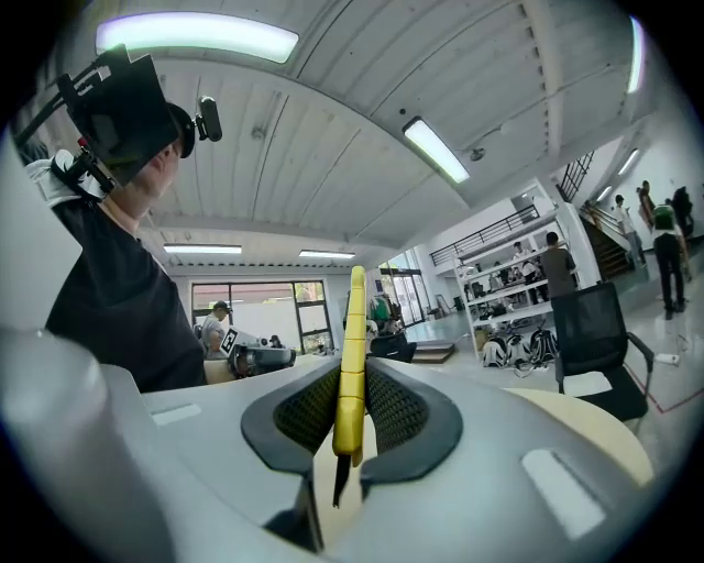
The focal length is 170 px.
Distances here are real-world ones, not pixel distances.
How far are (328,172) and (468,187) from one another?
2391mm

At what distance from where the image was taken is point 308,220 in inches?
102.11

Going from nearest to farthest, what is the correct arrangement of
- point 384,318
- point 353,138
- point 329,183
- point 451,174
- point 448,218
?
point 353,138 < point 451,174 < point 329,183 < point 448,218 < point 384,318

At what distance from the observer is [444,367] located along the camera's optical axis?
8.289ft

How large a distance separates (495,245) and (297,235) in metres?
3.456

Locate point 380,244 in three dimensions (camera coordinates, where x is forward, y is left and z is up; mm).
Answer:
(3775, -597, 785)

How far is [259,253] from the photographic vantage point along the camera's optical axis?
3.251 meters

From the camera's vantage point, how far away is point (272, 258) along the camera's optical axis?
3658 millimetres

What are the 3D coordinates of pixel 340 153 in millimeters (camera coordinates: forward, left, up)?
(1531, 148, 1342)

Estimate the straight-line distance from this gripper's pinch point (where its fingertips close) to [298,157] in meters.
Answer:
1.974

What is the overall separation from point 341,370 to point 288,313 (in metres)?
4.639

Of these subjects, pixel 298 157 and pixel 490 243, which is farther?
pixel 490 243

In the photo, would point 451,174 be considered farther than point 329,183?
No

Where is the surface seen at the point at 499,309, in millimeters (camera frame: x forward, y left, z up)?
(2260, -2467, -527)

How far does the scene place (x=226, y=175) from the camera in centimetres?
136.1

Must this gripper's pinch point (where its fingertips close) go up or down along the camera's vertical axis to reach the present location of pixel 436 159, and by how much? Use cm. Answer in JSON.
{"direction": "up", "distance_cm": 125.1}

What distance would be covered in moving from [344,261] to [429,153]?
3828 mm

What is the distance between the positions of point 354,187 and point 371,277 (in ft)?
12.471

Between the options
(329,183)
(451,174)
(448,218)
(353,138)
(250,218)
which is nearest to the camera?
(353,138)

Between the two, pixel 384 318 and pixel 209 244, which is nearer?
pixel 209 244

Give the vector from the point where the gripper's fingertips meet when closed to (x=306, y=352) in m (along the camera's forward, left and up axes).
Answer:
(4.120, 1.301, -1.970)

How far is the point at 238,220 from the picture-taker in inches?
82.44

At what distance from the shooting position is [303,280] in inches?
187.35

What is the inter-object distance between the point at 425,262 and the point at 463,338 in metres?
3.324

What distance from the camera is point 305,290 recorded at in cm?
473.2

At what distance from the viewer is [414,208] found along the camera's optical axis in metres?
2.802

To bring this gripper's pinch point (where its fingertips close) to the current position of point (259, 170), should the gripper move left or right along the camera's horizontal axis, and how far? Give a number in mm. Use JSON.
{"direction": "left", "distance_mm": 1022}
